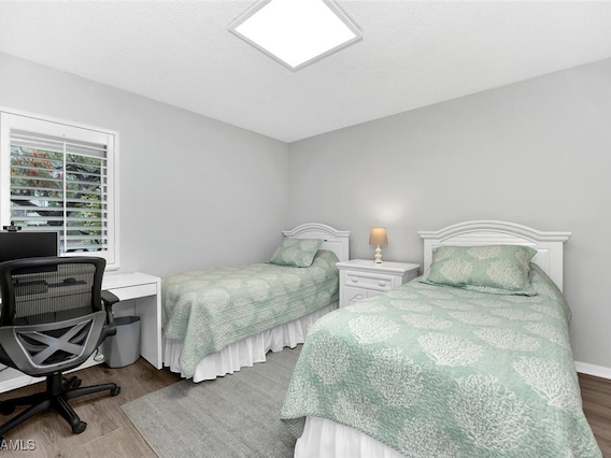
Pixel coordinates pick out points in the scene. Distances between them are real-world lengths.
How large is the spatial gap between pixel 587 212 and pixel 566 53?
1224 millimetres

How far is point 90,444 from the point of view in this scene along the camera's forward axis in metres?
1.67

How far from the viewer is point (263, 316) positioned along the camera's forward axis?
8.64 ft

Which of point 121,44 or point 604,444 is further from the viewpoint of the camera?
point 121,44

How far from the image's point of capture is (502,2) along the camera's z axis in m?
1.75

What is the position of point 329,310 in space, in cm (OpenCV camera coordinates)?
(28, 94, 352)

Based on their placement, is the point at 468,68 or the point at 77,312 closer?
the point at 77,312

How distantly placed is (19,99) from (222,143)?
70.0 inches

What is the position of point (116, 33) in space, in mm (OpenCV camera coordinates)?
(-1269, -1312, 2039)

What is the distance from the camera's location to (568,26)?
197cm

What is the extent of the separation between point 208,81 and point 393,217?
7.67 ft

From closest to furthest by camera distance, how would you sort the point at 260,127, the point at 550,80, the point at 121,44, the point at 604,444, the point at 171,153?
the point at 604,444 < the point at 121,44 < the point at 550,80 < the point at 171,153 < the point at 260,127

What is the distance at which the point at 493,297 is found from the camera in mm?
2027

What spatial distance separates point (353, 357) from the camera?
4.50 ft

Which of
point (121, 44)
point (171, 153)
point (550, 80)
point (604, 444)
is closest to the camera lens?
point (604, 444)

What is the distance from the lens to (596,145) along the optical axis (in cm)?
238

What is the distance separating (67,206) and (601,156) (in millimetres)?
4312

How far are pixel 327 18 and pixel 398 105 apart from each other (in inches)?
62.0

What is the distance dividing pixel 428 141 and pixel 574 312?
1.98 metres

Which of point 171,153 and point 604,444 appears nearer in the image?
point 604,444

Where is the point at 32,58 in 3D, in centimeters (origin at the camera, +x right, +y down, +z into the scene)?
(-210, -131, 233)

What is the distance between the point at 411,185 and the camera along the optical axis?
10.9 feet

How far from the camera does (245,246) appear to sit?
3945mm
